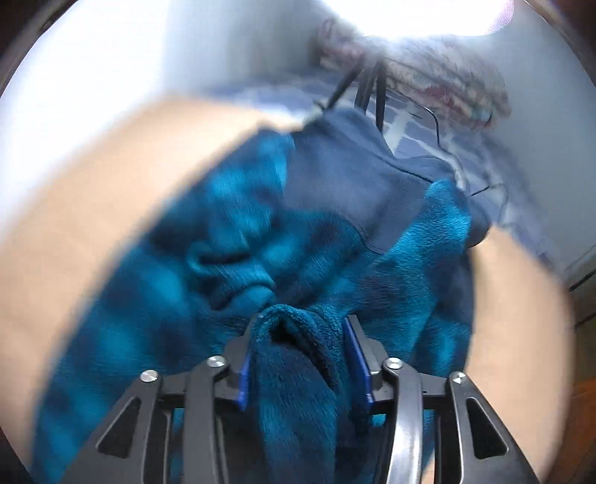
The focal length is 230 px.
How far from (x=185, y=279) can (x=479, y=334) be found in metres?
0.267

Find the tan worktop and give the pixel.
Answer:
(74,194)

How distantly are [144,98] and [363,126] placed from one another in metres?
0.467

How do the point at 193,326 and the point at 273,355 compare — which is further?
the point at 193,326

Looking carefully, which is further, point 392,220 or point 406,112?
point 406,112

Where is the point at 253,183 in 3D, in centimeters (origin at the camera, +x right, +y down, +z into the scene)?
(-3.7, -6.1, 18.4)

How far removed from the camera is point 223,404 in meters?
0.060

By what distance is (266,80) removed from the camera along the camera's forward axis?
52.8cm

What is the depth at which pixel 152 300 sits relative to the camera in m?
0.132

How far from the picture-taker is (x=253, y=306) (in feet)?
0.441

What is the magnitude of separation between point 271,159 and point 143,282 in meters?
0.155

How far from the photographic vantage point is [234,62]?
1.501 feet

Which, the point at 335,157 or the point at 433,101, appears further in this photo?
the point at 433,101

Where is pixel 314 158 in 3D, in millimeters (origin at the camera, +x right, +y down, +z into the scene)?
(17, -98, 216)

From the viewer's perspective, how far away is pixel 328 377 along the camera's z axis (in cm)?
9.2

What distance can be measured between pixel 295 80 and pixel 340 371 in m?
0.731

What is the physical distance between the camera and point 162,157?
256mm

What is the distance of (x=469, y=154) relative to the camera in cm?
44.7
